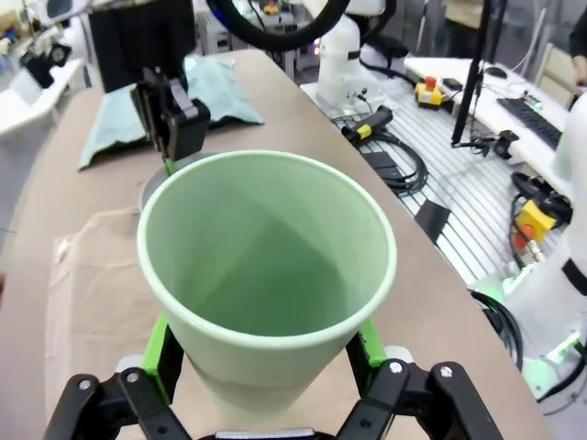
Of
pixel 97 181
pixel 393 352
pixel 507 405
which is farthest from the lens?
pixel 97 181

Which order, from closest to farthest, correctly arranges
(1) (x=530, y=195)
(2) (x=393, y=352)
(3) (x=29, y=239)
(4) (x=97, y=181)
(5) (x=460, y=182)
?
(2) (x=393, y=352) → (3) (x=29, y=239) → (4) (x=97, y=181) → (1) (x=530, y=195) → (5) (x=460, y=182)

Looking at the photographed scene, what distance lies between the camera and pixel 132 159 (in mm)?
542

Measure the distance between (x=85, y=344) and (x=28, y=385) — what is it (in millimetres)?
98

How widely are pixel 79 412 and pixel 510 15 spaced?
183.53 inches

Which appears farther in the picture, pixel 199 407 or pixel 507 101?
pixel 507 101

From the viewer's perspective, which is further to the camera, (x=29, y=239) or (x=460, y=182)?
(x=460, y=182)

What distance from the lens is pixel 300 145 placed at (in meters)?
0.556

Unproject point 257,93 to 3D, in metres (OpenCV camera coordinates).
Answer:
(-0.066, -0.298, 0.704)

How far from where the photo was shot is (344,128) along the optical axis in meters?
0.788

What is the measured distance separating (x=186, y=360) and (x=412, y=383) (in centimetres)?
26.0

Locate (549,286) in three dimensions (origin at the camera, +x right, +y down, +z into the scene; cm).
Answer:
(36.2, 8.2, 35.2)

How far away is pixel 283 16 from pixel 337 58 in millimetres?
1632

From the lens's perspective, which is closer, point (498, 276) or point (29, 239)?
point (29, 239)

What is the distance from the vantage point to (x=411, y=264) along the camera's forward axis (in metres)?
0.386

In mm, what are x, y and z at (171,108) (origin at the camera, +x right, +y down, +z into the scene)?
(-83, -86, 222)

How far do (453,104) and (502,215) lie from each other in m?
0.478

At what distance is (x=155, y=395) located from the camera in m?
0.084

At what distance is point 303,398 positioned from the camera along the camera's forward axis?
27.8 cm

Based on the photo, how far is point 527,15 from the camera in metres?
2.496

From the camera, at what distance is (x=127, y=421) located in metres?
0.090

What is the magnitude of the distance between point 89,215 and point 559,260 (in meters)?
0.672

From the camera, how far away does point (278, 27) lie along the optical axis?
83.61 inches
